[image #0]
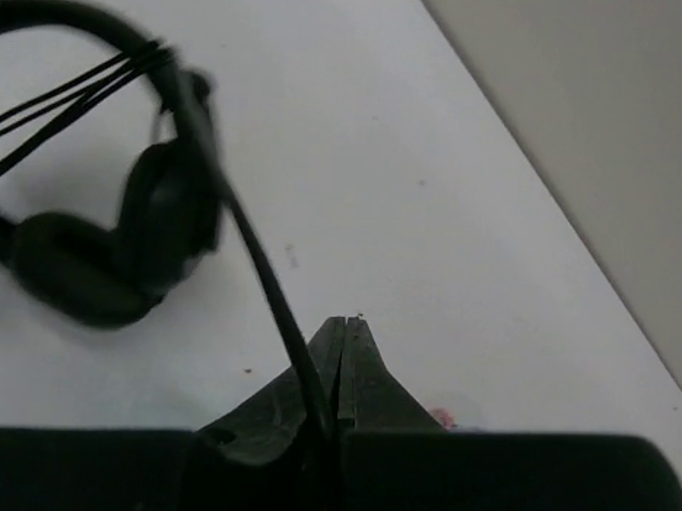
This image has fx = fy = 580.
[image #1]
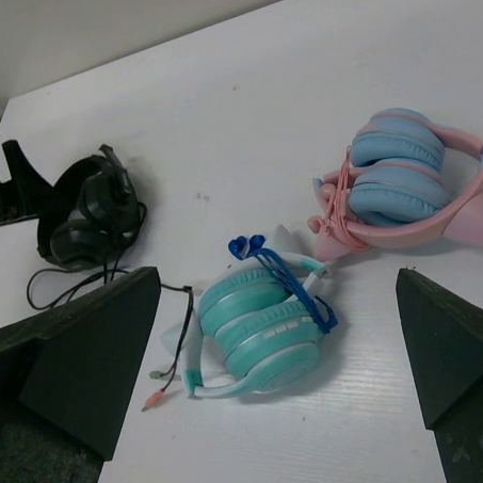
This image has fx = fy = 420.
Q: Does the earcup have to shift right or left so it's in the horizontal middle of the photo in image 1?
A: Right
